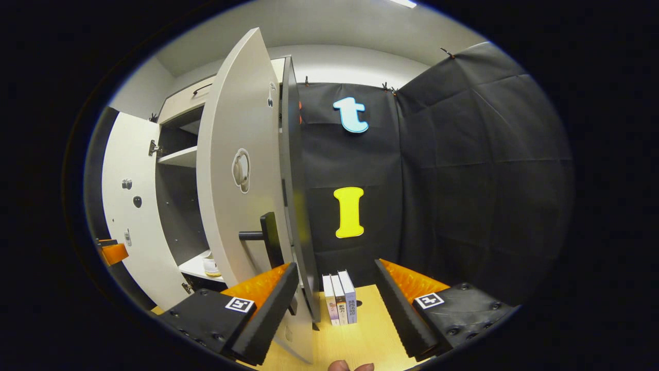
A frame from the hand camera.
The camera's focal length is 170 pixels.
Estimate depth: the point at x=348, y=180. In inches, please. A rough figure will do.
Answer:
It's roughly 36 inches from the lens.
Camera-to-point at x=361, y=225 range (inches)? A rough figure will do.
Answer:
About 37 inches.
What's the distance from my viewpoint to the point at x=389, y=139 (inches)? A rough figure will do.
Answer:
About 38 inches from the camera.
